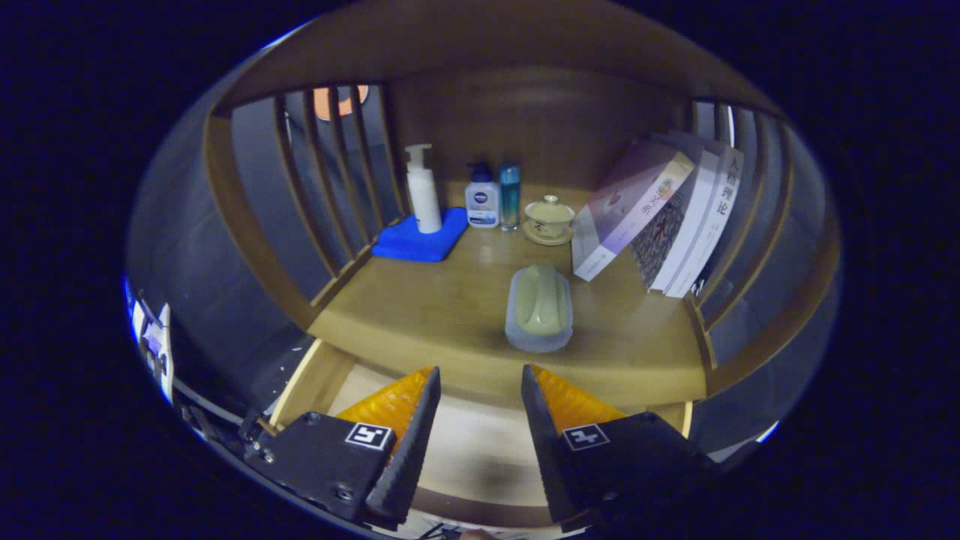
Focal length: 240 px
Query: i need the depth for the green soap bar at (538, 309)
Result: Roughly 22.8 centimetres.
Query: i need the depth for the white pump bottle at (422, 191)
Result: Roughly 37.8 centimetres.
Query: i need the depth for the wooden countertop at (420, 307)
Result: Roughly 30.0 centimetres.
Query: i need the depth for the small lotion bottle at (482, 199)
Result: Roughly 40.0 centimetres.
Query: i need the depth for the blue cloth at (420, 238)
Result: Roughly 38.7 centimetres.
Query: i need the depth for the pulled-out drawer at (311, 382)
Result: Roughly 24.1 centimetres.
